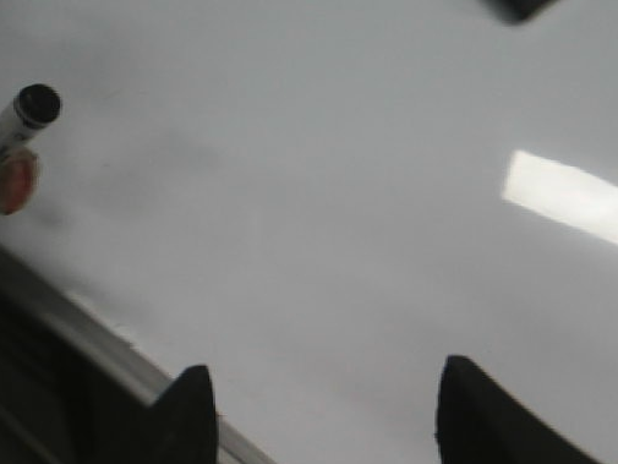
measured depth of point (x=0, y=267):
382 mm
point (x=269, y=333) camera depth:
333 mm
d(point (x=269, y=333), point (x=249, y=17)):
207 mm
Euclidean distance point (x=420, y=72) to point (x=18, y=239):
271 mm
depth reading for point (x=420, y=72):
356 mm
